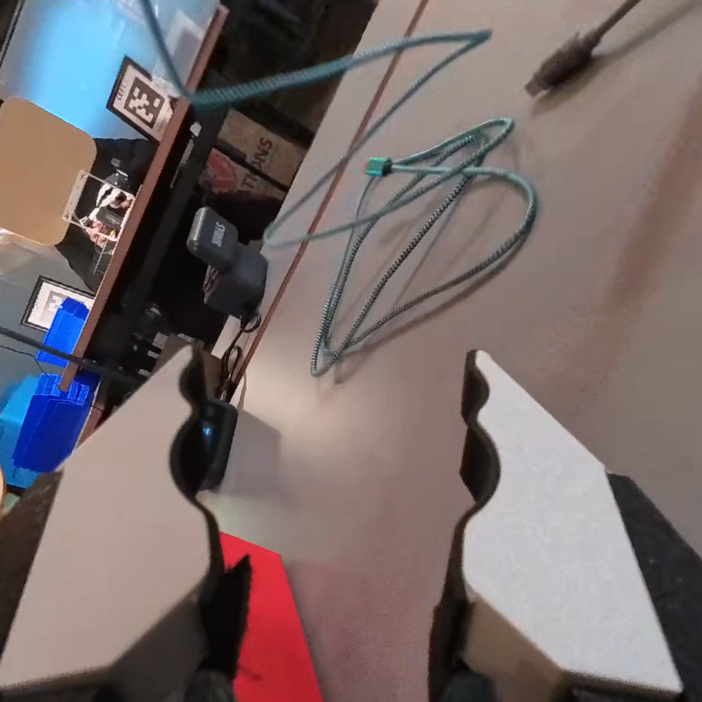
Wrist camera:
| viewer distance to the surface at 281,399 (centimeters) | 38.8 |
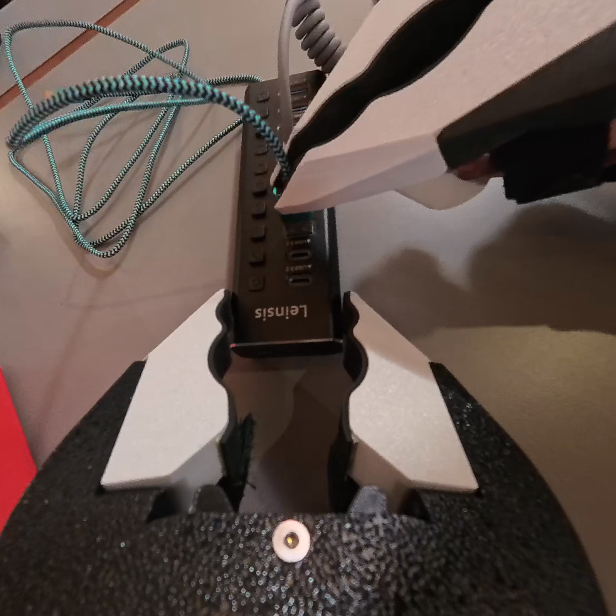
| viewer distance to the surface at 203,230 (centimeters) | 19.0 |
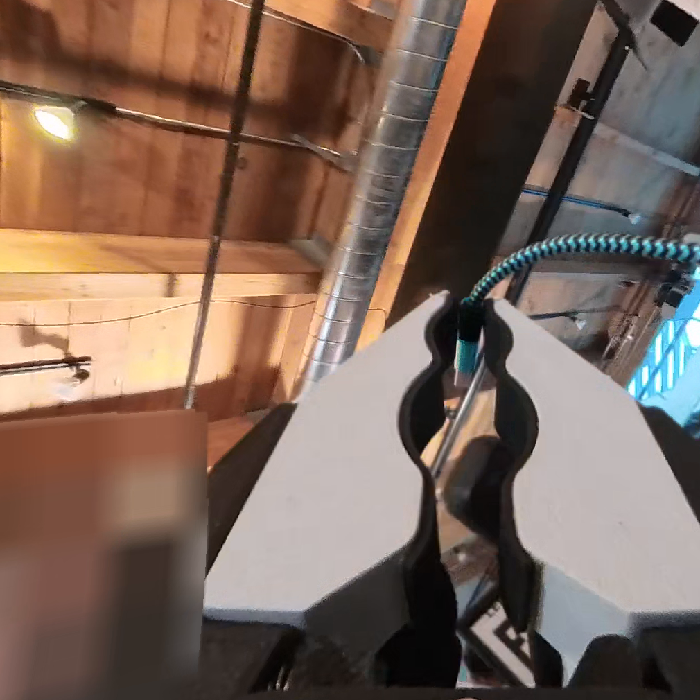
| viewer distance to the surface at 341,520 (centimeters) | 7.7 |
